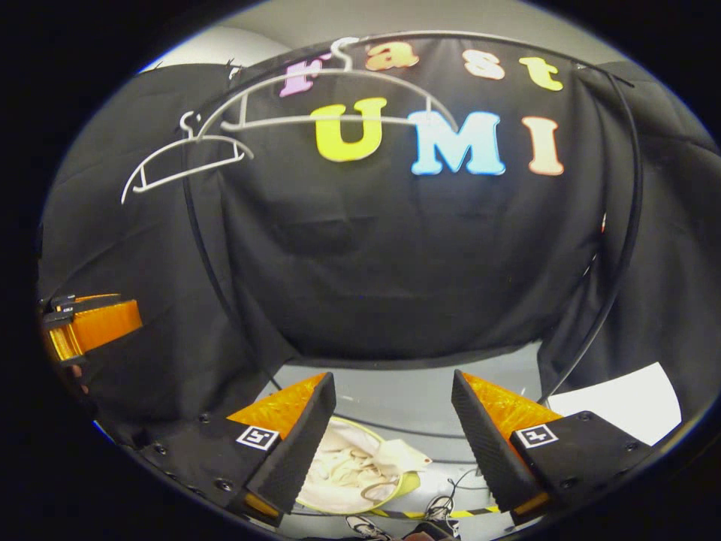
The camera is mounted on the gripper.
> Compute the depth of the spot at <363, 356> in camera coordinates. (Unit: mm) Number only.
1219
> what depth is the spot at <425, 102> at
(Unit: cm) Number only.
67.4
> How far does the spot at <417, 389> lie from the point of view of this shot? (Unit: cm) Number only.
97.0
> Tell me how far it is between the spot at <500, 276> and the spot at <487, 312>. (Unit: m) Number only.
0.214
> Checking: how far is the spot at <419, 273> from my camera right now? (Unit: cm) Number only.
95.7
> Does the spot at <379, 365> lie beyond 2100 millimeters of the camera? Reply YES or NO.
NO
